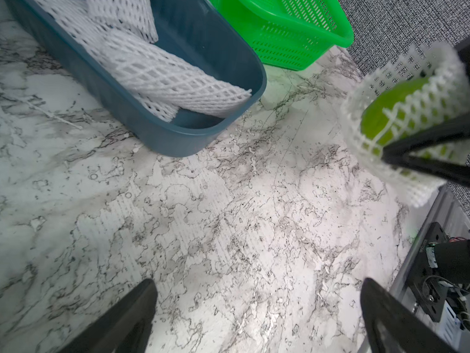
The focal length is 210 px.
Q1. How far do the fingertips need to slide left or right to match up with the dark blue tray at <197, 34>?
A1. Left: 7.0 cm

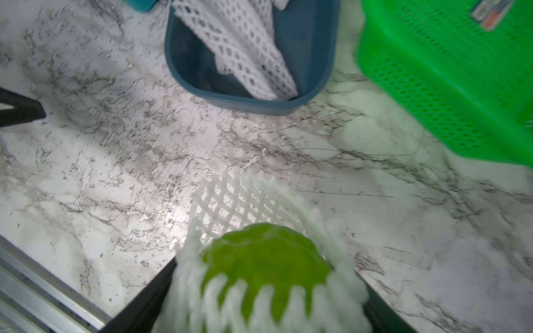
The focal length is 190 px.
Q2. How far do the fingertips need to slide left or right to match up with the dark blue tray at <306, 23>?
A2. Right: 5.9 cm

